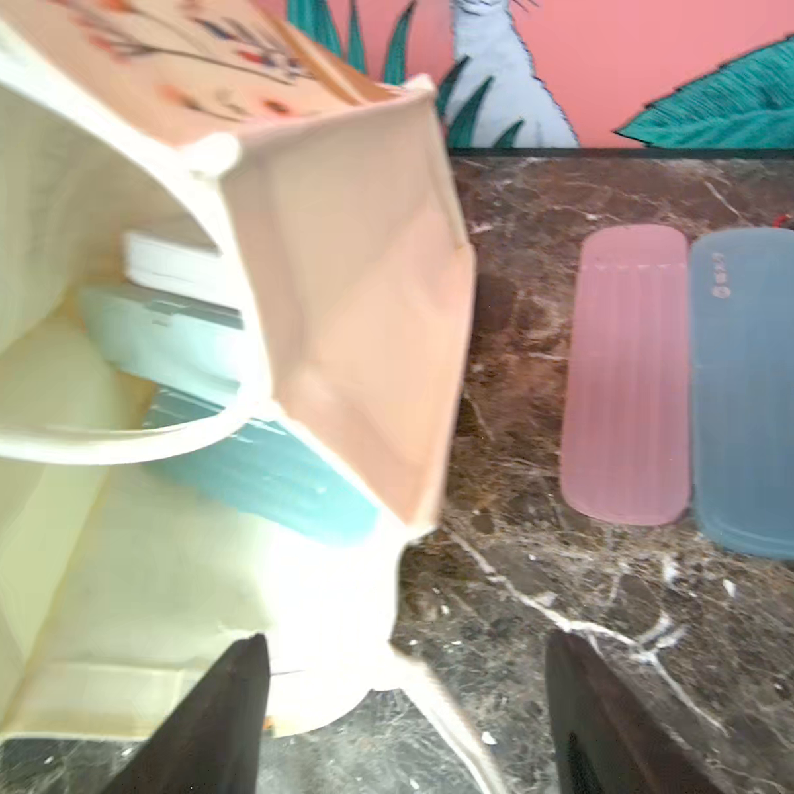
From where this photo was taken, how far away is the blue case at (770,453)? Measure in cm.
26.2 cm
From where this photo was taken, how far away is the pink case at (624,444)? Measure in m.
0.287 m
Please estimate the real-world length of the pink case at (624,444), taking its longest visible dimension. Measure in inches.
8.6 in
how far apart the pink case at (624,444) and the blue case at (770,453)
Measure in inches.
3.1 in
